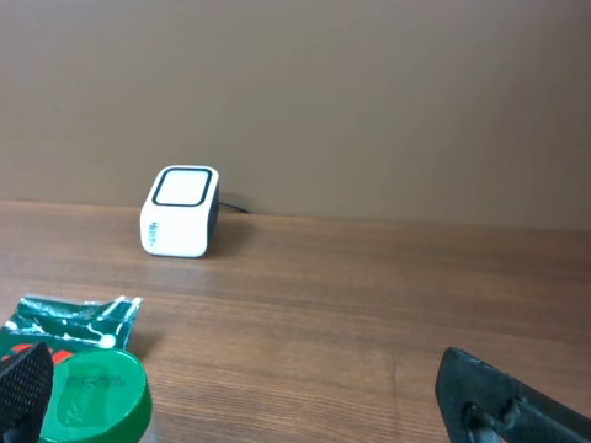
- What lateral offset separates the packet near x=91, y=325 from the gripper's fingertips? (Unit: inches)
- Something like 5.6 inches to the left.
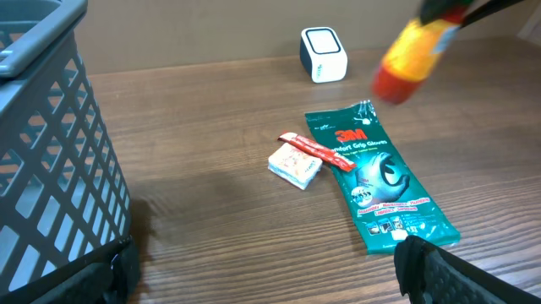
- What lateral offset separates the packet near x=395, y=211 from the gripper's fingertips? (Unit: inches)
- Something like 7.0 inches to the right.
